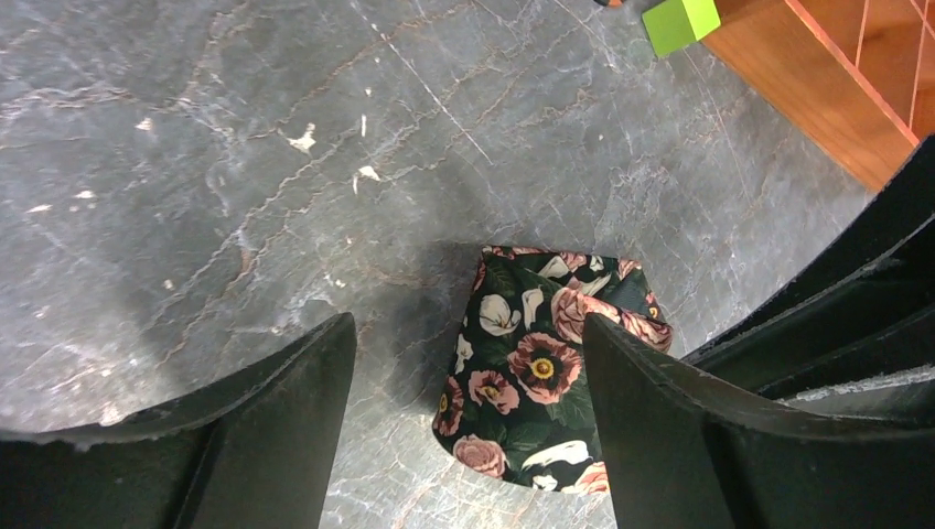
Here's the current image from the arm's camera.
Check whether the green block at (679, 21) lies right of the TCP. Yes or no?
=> Yes.
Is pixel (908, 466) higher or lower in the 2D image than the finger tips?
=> Lower.
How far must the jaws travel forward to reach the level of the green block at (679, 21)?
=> 6.6 inches.
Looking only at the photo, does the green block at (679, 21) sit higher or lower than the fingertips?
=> Higher.
